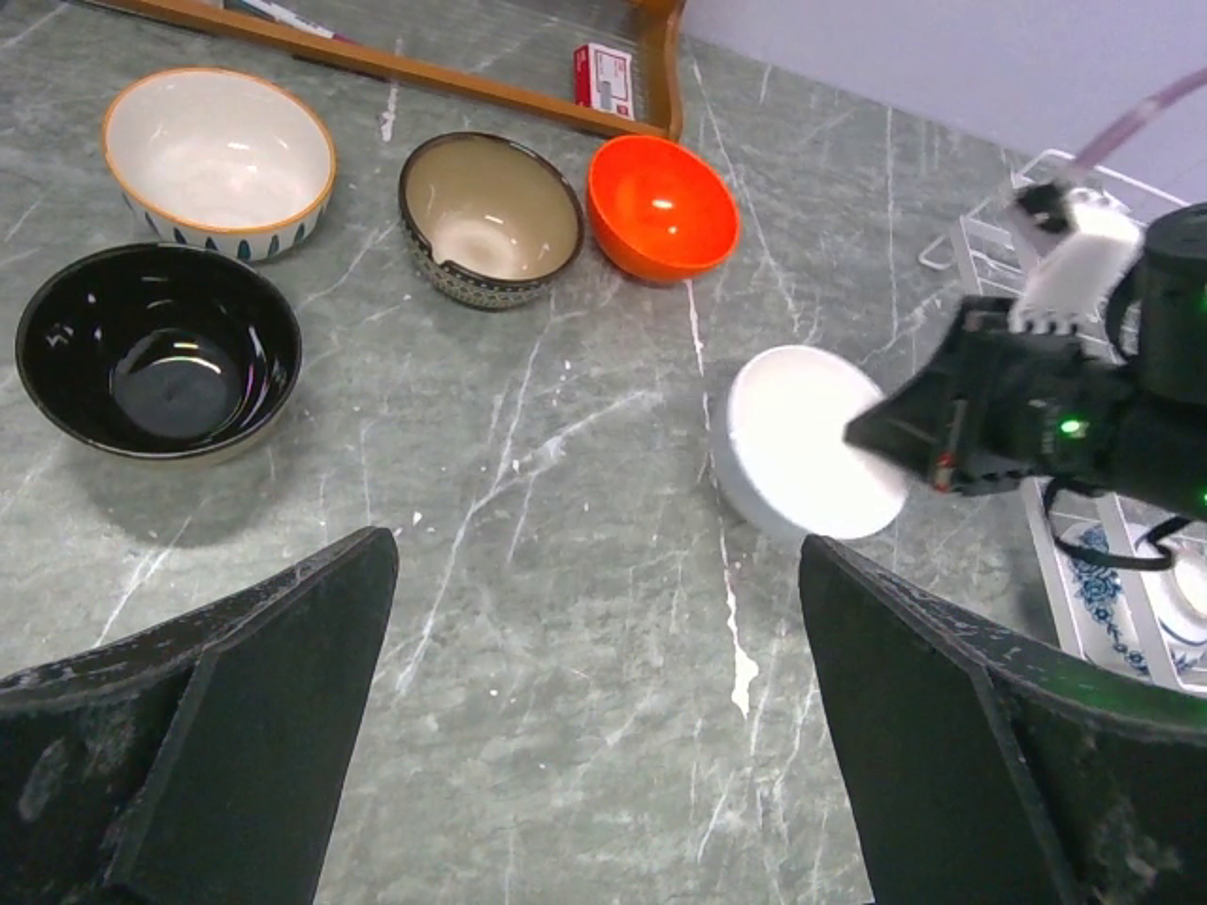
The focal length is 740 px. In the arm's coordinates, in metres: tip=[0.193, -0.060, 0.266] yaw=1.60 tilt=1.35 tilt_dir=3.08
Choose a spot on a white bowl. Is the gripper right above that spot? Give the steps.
White bowl: at (219, 159)
Going straight down, the gripper lands at: (401, 709)
Offset right in the picture ≈ -0.146 m
Offset up in the picture ≈ 0.294 m
Picture right, in the arm's axes = (cos(yaw), sin(yaw)) = (cos(1.60), sin(1.60)) = (-0.029, 1.000)
Picture up, in the arm's axes = (-sin(yaw), cos(yaw)) = (-1.000, -0.029)
Move = offset right × picture right + offset up × picture up = -0.146 × (-0.029, 1.000) + 0.294 × (-1.000, -0.029) = (-0.290, -0.155) m
New position = tip + move = (0.193, -0.060) + (-0.290, -0.155) = (-0.097, -0.215) m
Length of the move = √((-0.290)² + (-0.155)²) = 0.329 m
Lined up (within 0.02 m)? 0.329 ≥ 0.02, so no
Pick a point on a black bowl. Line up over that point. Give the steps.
Black bowl: at (157, 349)
Going straight down, the gripper lands at: (401, 709)
Offset right in the picture ≈ -0.145 m
Offset up in the picture ≈ 0.159 m
Picture right, in the arm's axes = (cos(yaw), sin(yaw)) = (cos(1.60), sin(1.60)) = (-0.029, 1.000)
Picture up, in the arm's axes = (-sin(yaw), cos(yaw)) = (-1.000, -0.029)
Move = offset right × picture right + offset up × picture up = -0.145 × (-0.029, 1.000) + 0.159 × (-1.000, -0.029) = (-0.155, -0.150) m
New position = tip + move = (0.193, -0.060) + (-0.155, -0.150) = (0.038, -0.210) m
Length of the move = √((-0.155)² + (-0.150)²) = 0.216 m
Already lined up (within 0.02 m)? 0.216 ≥ 0.02, so no
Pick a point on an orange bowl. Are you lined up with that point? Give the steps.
Orange bowl: at (661, 206)
Going straight down, the gripper lands at: (401, 709)
Offset right in the picture ≈ 0.134 m
Offset up in the picture ≈ 0.355 m
Picture right, in the arm's axes = (cos(yaw), sin(yaw)) = (cos(1.60), sin(1.60)) = (-0.029, 1.000)
Picture up, in the arm's axes = (-sin(yaw), cos(yaw)) = (-1.000, -0.029)
Move = offset right × picture right + offset up × picture up = 0.134 × (-0.029, 1.000) + 0.355 × (-1.000, -0.029) = (-0.359, 0.124) m
New position = tip + move = (0.193, -0.060) + (-0.359, 0.124) = (-0.166, 0.064) m
Length of the move = √((-0.359)² + 0.124²) = 0.380 m
Lined up (within 0.02 m)? 0.380 ≥ 0.02, so no
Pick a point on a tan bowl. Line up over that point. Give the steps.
Tan bowl: at (493, 217)
Going straight down, the gripper lands at: (401, 709)
Offset right in the picture ≈ 0.015 m
Offset up in the picture ≈ 0.305 m
Picture right, in the arm's axes = (cos(yaw), sin(yaw)) = (cos(1.60), sin(1.60)) = (-0.029, 1.000)
Picture up, in the arm's axes = (-sin(yaw), cos(yaw)) = (-1.000, -0.029)
Move = offset right × picture right + offset up × picture up = 0.015 × (-0.029, 1.000) + 0.305 × (-1.000, -0.029) = (-0.305, 0.006) m
New position = tip + move = (0.193, -0.060) + (-0.305, 0.006) = (-0.112, -0.054) m
Length of the move = √((-0.305)² + 0.006²) = 0.305 m
Already lined up (within 0.02 m)? 0.305 ≥ 0.02, so no
